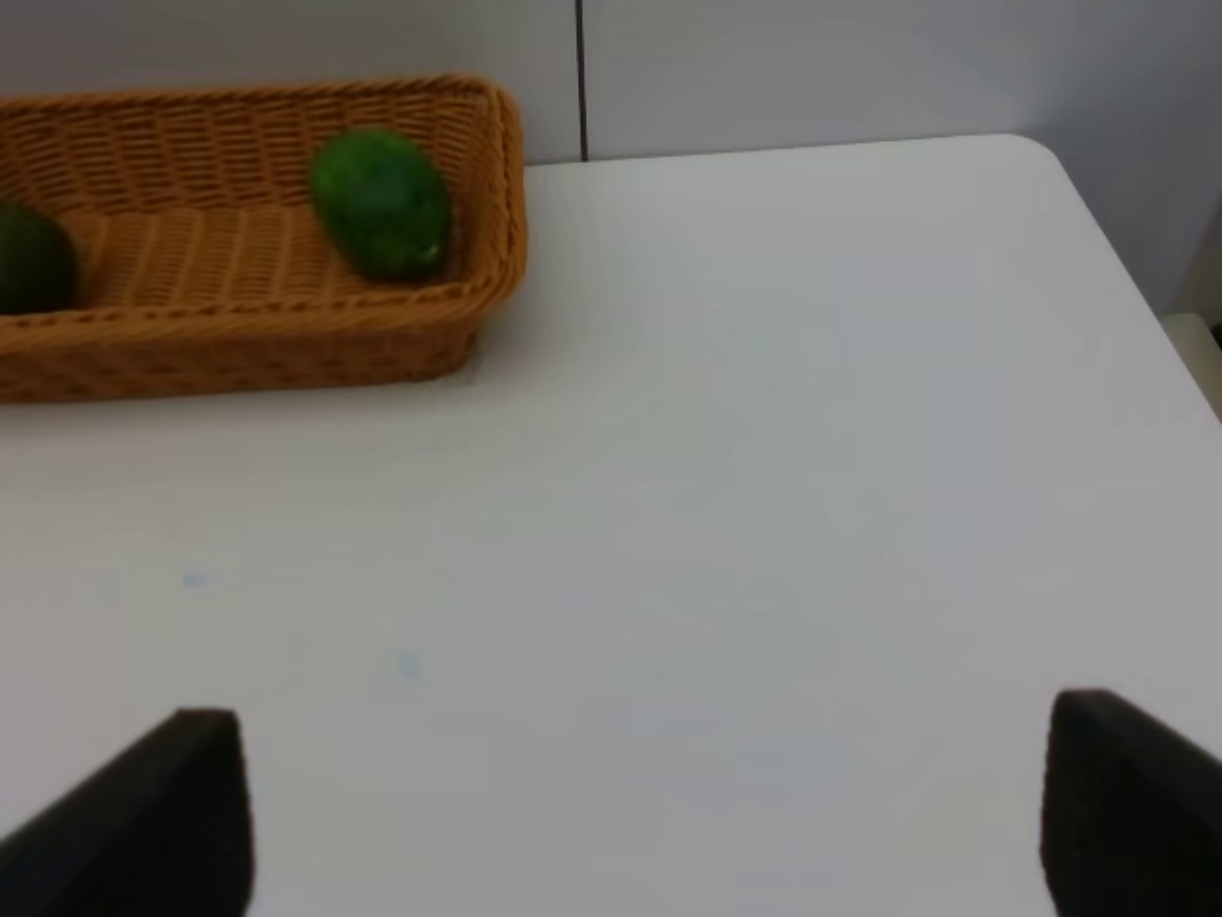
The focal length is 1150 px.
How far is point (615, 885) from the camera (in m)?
0.376
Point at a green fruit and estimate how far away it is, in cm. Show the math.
Pixel: (375, 186)
Opposite edges: (347, 132), (420, 277)
Size in the image = √((420 - 347)² + (277 - 132)²) = 162 px
Real size ≈ 7.8 cm
Distance = focal length · real size / size in the image = 1150 · 7.8 / 162 = 55.4 cm
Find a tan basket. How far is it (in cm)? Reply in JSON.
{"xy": [210, 157], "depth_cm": 62.5}
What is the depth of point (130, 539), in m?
0.484
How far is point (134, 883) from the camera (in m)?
0.102
